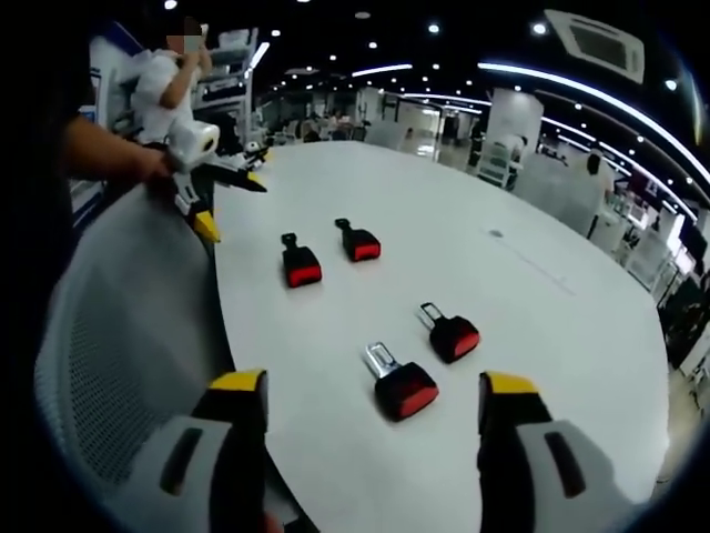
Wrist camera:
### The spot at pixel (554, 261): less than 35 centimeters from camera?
no

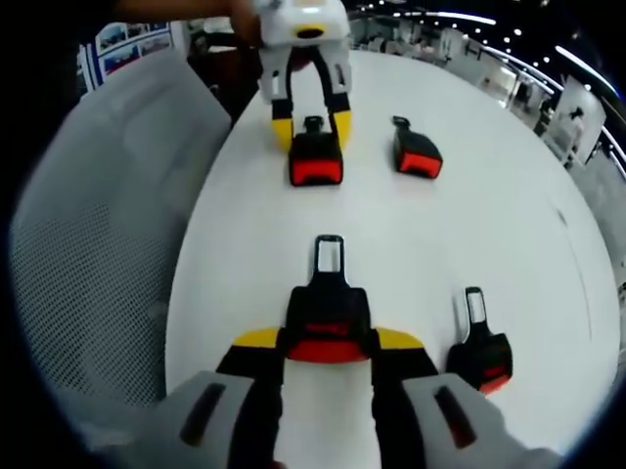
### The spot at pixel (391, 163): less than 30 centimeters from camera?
yes

